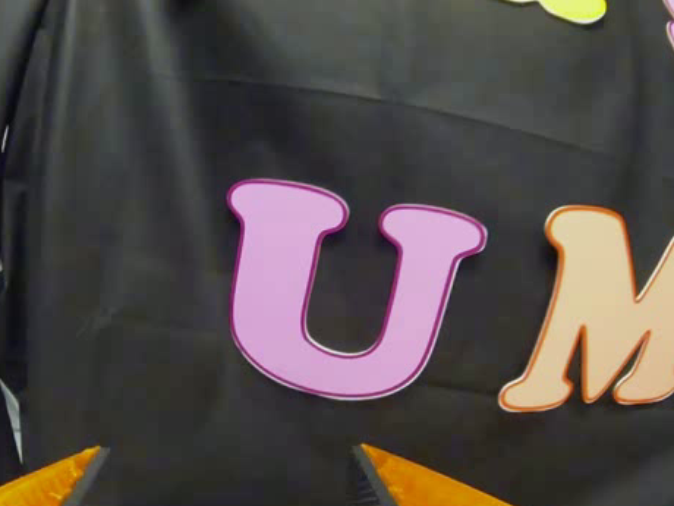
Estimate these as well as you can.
(1) Say the depth of the surface at 217,166. Use cm. No need to be exact.
Solution: 54 cm.
(2) Say the depth of the surface at 586,37. Use cm. No need to be exact.
Solution: 51 cm.
(3) Say the depth of the surface at 147,277. Use cm. No need to be exact.
Solution: 52 cm.
(4) Say the depth of the surface at 156,474. Use cm. No need to be exact.
Solution: 53 cm.
(5) Say the depth of the surface at 566,19. Use cm. No need to be exact.
Solution: 51 cm.
(6) Say the depth of the surface at 241,288. Use cm. No need to be exact.
Solution: 54 cm.
(7) Give me the depth of the surface at 136,483. Use cm. No need to be exact.
Solution: 53 cm.
